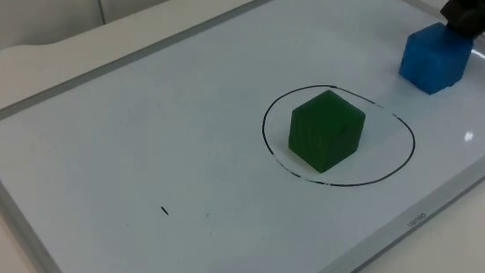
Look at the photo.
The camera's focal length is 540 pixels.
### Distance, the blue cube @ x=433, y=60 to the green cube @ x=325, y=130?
The distance is about 17.2 centimetres.

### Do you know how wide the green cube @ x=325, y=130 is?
7.4 centimetres wide.

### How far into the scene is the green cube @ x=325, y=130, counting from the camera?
It's about 49.8 centimetres away.

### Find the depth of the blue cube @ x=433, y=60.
Around 57.5 centimetres.

